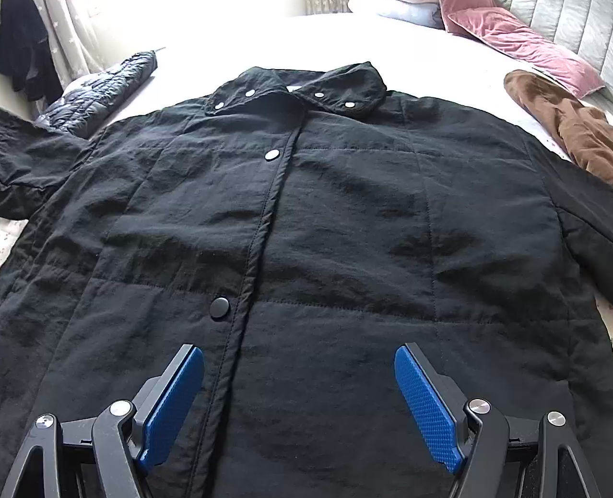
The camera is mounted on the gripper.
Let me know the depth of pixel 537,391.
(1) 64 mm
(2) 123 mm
(2) 123 mm
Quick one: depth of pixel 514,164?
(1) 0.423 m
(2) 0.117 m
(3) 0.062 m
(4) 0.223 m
(4) 0.223 m
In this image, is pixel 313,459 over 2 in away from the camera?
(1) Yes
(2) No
(1) Yes
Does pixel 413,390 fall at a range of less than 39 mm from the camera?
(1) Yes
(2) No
(2) No
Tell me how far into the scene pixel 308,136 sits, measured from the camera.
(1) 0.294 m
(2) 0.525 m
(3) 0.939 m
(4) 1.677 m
(1) 0.294 m
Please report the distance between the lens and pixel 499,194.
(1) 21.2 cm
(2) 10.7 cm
(1) 21.2 cm
